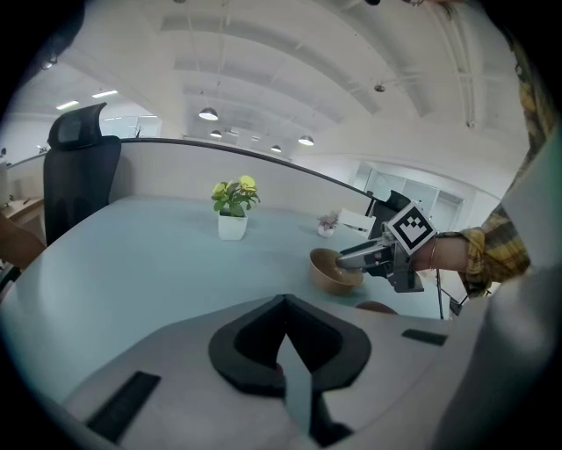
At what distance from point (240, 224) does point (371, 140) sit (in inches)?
175.54

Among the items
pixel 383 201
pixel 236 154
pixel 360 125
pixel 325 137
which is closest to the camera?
pixel 236 154

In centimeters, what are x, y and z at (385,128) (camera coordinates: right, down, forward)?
(275.5, -262.5, 251.7)

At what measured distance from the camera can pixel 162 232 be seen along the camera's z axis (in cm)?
25.8

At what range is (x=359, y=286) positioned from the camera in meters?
0.273

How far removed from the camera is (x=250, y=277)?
229mm

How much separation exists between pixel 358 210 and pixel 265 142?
5628 millimetres

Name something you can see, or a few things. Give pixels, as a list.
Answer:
- black office chair (84, 177)

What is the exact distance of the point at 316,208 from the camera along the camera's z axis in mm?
848

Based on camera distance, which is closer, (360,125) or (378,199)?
(378,199)

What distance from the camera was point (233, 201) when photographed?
0.923 feet

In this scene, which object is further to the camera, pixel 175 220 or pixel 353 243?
pixel 353 243

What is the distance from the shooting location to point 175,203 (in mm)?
430

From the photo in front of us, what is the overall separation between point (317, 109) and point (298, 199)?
4557 millimetres

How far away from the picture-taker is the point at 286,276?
10.15 inches

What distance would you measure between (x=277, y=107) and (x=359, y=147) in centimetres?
300.5

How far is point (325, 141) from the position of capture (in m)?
4.363

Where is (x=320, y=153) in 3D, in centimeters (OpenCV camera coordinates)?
(147.6, -285.5, 466.5)
